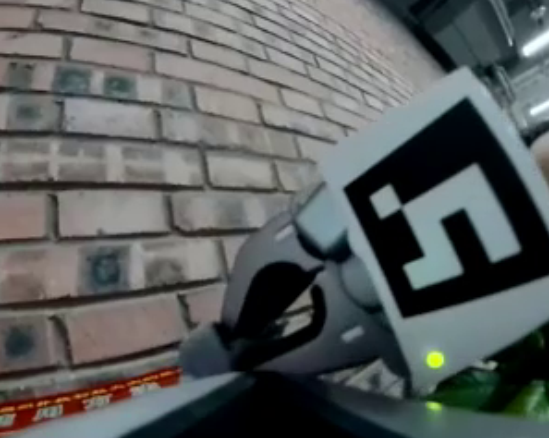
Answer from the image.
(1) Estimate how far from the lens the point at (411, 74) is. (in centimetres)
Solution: About 134.4 centimetres.
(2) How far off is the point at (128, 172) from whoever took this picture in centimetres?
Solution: About 28.5 centimetres.
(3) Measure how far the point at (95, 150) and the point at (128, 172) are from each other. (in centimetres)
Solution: About 4.5 centimetres.
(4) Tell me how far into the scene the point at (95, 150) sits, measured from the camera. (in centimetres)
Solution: About 26.8 centimetres.
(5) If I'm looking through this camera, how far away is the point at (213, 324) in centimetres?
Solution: About 16.5 centimetres.
